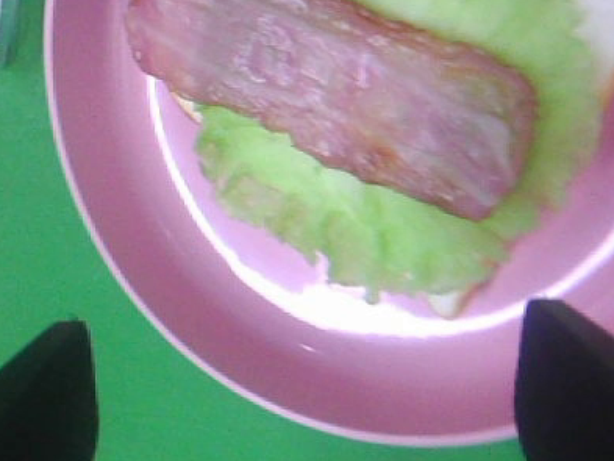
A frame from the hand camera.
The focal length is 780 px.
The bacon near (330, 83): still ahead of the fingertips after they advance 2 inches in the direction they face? yes
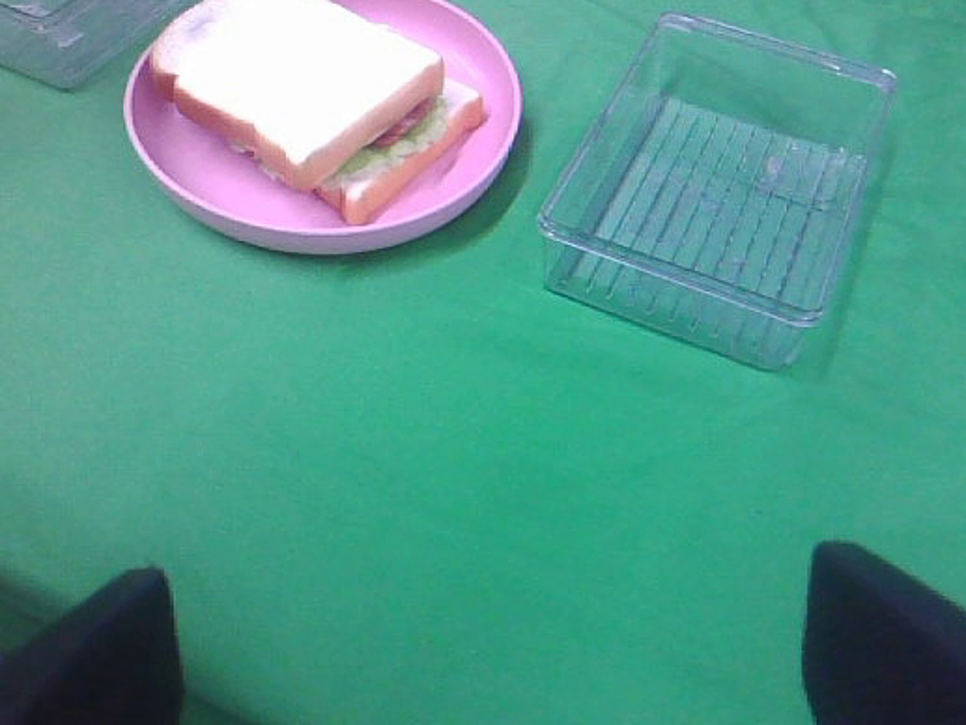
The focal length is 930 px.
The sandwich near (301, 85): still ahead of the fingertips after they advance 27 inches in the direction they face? no
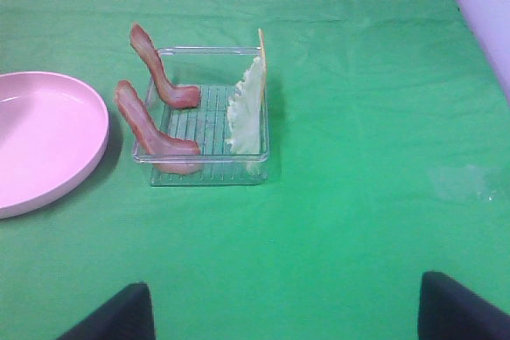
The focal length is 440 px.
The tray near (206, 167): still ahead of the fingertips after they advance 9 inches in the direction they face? yes
